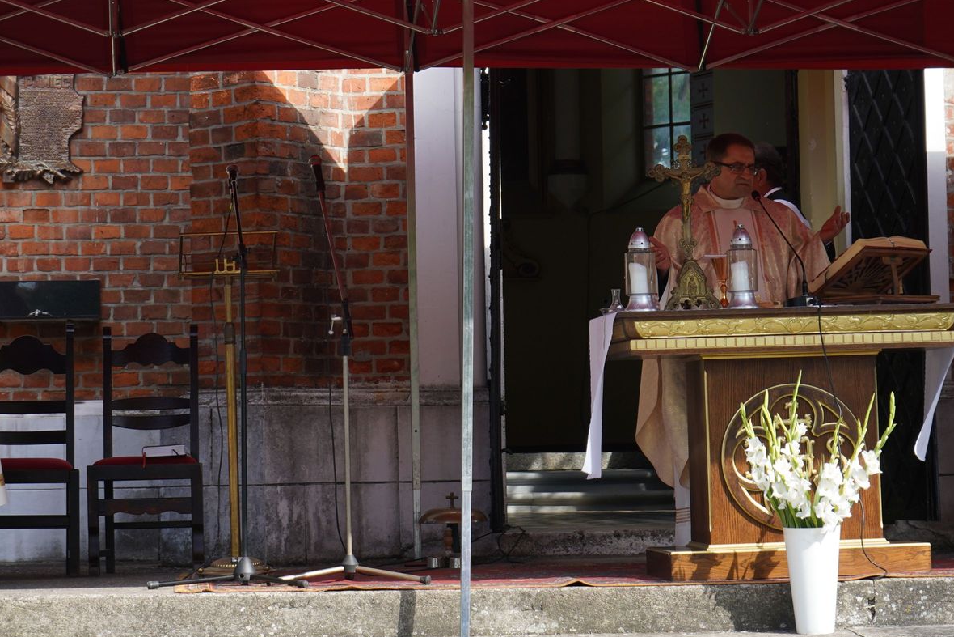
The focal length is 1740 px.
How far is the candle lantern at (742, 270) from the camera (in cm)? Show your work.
Endpoints: (739, 222), (742, 308)
True size ≈ 32.3 cm
Apparent size = √((742 - 739)² + (308 - 222)²) = 86 px
Depth = focal length · true size / apparent size = 1740 · 32.3 / 86 = 653.5 cm
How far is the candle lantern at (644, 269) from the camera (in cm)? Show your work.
Endpoints: (640, 228), (642, 310)
True size ≈ 31.3 cm
Apparent size = √((642 - 640)² + (310 - 228)²) = 82 px
Depth = focal length · true size / apparent size = 1740 · 31.3 / 82 = 664.2 cm
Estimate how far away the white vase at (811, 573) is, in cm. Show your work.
Endpoints: (811, 527), (815, 634)
True size ≈ 35.1 cm
Apparent size = √((815 - 811)² + (634 - 527)²) = 107 px
Depth = focal length · true size / apparent size = 1740 · 35.1 / 107 = 570.8 cm
